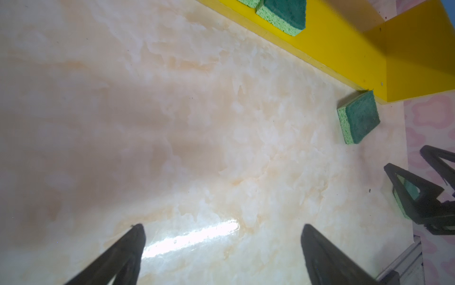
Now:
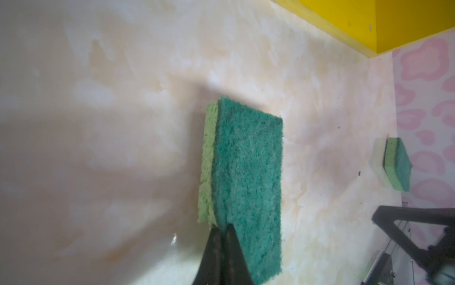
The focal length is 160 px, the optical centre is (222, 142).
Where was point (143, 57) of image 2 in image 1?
[255, 93]
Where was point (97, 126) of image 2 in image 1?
[237, 121]
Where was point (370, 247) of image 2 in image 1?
[378, 258]
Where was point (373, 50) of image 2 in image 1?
[383, 99]
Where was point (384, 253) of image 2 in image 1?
[392, 270]
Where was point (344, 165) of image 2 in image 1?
[357, 179]
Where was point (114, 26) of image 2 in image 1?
[247, 79]
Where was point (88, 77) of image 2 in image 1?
[237, 100]
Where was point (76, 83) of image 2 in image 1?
[233, 102]
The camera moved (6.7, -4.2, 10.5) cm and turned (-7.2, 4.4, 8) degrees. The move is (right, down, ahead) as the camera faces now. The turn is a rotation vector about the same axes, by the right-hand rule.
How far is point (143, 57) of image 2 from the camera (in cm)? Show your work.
Match in image 1: (255, 93)
Lens distortion: small, but non-square pixels can throw off triangulation
Estimated depth ≈ 10.0 cm
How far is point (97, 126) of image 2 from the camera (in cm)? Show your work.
Match in image 1: (237, 121)
Lens distortion: small
Corrected for the turn = (237, 121) rotated by (7.2, -4.4, -8) degrees = (220, 99)
Parallax in x = 220 − 97 = 123 px
Pixels from centre = 220 − 222 = -2 px
Depth = (focal length × move right − pixels from centre × move ahead) ÷ parallax = (160 × 6.7 − (-2) × 10.5) ÷ 123 = (1072 − (-21)) ÷ 123 = 1093 ÷ 123 = 8.9 cm
